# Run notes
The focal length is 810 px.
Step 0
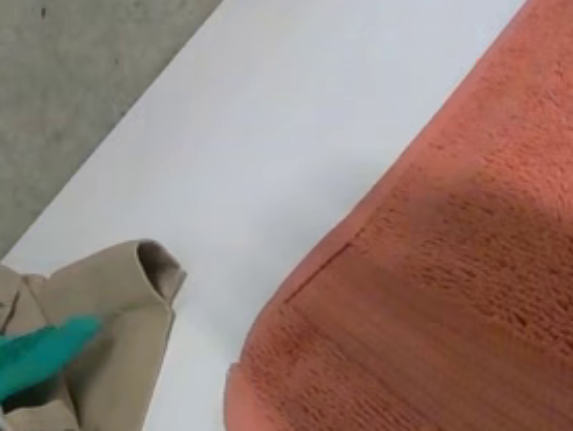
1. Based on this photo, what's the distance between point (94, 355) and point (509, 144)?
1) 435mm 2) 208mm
2) 208mm
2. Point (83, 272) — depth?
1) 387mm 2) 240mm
1) 387mm
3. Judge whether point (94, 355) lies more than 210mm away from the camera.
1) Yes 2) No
1) Yes
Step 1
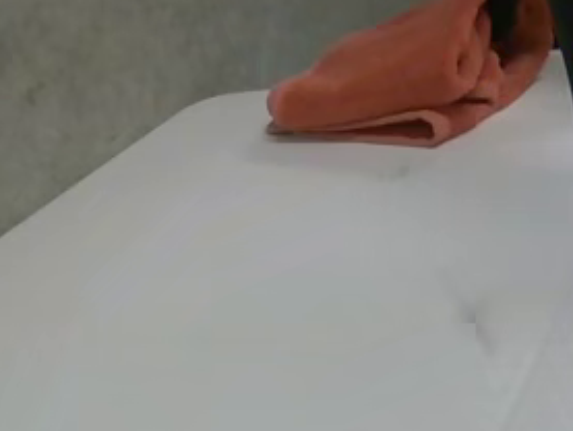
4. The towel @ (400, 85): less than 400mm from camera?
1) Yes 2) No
2) No
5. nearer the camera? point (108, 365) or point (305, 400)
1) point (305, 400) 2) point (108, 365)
1) point (305, 400)
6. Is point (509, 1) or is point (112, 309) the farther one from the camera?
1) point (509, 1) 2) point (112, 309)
1) point (509, 1)
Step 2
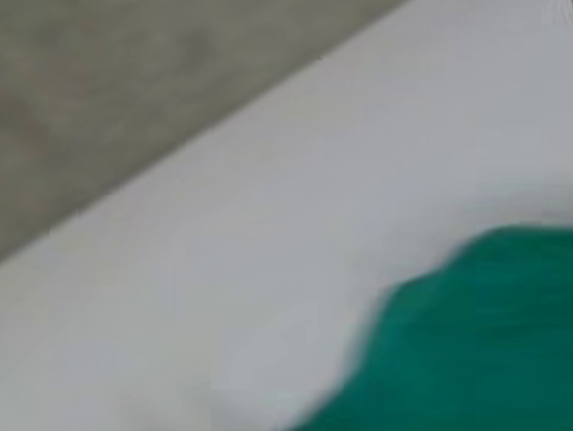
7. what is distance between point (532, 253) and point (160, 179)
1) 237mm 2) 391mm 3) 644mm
2) 391mm
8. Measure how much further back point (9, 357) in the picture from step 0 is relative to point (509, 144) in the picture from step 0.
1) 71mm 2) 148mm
1) 71mm
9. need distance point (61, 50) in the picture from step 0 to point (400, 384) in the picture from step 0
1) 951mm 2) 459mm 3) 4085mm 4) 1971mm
2) 459mm
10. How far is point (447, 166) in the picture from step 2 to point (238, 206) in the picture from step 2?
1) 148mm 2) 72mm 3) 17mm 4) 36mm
1) 148mm
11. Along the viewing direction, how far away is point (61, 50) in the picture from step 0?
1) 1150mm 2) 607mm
2) 607mm
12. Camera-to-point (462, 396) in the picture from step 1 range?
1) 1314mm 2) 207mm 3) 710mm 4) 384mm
4) 384mm
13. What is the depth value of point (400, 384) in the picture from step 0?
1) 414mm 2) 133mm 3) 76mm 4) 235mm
4) 235mm
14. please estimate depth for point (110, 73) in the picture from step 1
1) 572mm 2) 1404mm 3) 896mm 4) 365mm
3) 896mm
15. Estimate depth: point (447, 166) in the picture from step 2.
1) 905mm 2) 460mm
2) 460mm
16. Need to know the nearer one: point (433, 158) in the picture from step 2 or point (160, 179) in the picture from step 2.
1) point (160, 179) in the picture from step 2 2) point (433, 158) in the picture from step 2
2) point (433, 158) in the picture from step 2
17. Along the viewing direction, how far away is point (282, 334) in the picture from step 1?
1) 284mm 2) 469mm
2) 469mm
